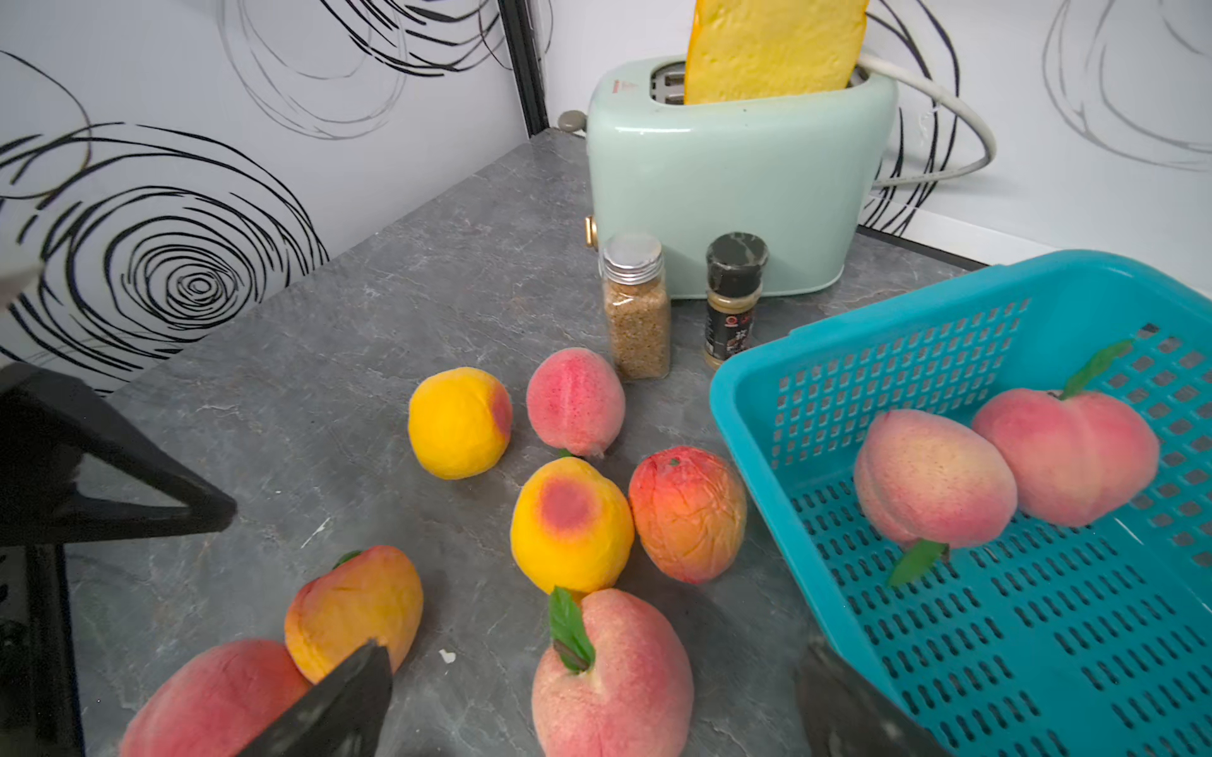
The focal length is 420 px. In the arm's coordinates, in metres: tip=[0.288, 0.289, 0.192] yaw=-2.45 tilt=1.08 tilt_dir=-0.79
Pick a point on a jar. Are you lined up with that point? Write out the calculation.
Jar: pixel (633, 258)
Where the gripper would land if lowered vertically: (634, 656)
Error right in the image ≈ 0.010 m
Error up in the image ≈ 0.215 m
Image right, in the arm's axes = (cos(yaw), sin(yaw)) = (cos(-2.45), sin(-2.45)) = (-0.770, -0.638)
Image up, in the arm's axes = (-sin(yaw), cos(yaw)) = (0.638, -0.770)
Move = error right × image right + error up × image up = 0.010 × (-0.770, -0.638) + 0.215 × (0.638, -0.770) = (0.129, -0.172) m
Target = tip + move = (0.288, 0.289) + (0.129, -0.172) = (0.417, 0.117) m
Distance to move = √(0.129² + (-0.172)²) = 0.215 m
Lined up (within 0.02 m)? 0.215 ≥ 0.02, so no
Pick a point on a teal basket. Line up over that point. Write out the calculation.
Teal basket: pixel (1041, 650)
Where the gripper would land if lowered vertically: (634, 656)
Error right in the image ≈ 0.214 m
Error up in the image ≈ 0.008 m
Image right, in the arm's axes = (cos(yaw), sin(yaw)) = (cos(-2.45), sin(-2.45)) = (-0.770, -0.638)
Image up, in the arm's axes = (-sin(yaw), cos(yaw)) = (0.638, -0.770)
Move = error right × image right + error up × image up = 0.214 × (-0.770, -0.638) + 0.008 × (0.638, -0.770) = (-0.160, -0.143) m
Target = tip + move = (0.288, 0.289) + (-0.160, -0.143) = (0.128, 0.146) m
Distance to move = √((-0.160)² + (-0.143)²) = 0.215 m
Lined up before moving (within 0.02 m)? 0.215 ≥ 0.02, so no
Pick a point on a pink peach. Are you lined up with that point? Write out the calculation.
Pink peach: pixel (932, 477)
Where the gripper would land if lowered vertically: (634, 656)
Error right in the image ≈ 0.158 m
Error up in the image ≈ 0.076 m
Image right, in the arm's axes = (cos(yaw), sin(yaw)) = (cos(-2.45), sin(-2.45)) = (-0.770, -0.638)
Image up, in the arm's axes = (-sin(yaw), cos(yaw)) = (0.638, -0.770)
Move = error right × image right + error up × image up = 0.158 × (-0.770, -0.638) + 0.076 × (0.638, -0.770) = (-0.073, -0.159) m
Target = tip + move = (0.288, 0.289) + (-0.073, -0.159) = (0.215, 0.130) m
Distance to move = √((-0.073)² + (-0.159)²) = 0.175 m
Lined up (within 0.02 m)? 0.175 ≥ 0.02, so no
